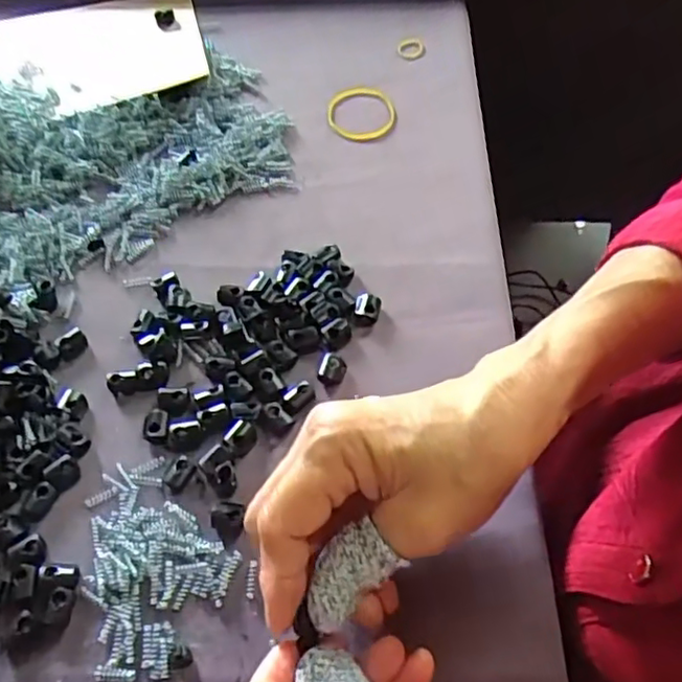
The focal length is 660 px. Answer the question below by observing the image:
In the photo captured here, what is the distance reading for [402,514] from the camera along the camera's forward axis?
222 mm

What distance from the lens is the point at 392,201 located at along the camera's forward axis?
0.409 meters

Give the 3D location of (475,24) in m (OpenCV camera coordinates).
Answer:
(0.101, -0.238, 0.512)

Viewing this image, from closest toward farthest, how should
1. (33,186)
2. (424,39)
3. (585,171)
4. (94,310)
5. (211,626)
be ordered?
(211,626) → (94,310) → (33,186) → (424,39) → (585,171)

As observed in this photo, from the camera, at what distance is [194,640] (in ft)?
0.860

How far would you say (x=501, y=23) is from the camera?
52.3cm

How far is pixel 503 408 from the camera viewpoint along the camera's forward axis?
233 mm

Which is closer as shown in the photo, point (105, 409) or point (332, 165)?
point (105, 409)

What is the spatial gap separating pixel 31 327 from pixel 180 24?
0.942ft

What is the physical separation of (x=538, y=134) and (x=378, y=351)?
39.4 cm

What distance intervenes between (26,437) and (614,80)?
1.887ft

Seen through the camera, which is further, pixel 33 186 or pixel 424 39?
pixel 424 39

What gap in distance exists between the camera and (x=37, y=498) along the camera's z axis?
0.290 metres

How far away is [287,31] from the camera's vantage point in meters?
0.505

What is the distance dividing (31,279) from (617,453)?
1.071ft

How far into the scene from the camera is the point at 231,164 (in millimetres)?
413

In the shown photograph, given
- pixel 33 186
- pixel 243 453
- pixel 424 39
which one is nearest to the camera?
pixel 243 453

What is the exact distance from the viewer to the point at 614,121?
659 mm

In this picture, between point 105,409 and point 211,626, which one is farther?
point 105,409

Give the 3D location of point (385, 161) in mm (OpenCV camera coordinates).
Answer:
(28, -113, 426)

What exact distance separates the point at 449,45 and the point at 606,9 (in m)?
0.159

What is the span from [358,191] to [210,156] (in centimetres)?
9.4

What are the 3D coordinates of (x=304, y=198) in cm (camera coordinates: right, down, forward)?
(-2.2, -8.7, 40.8)
